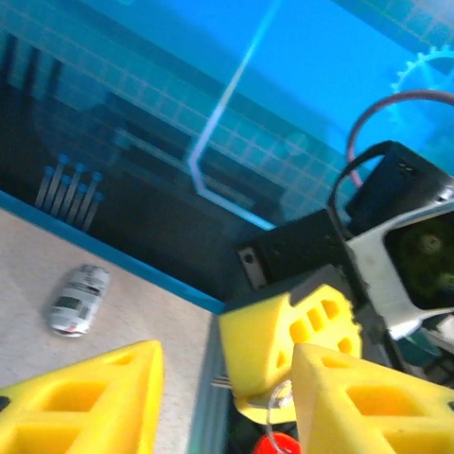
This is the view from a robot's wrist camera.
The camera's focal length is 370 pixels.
- the small silver toy car span across: 2.5 inches
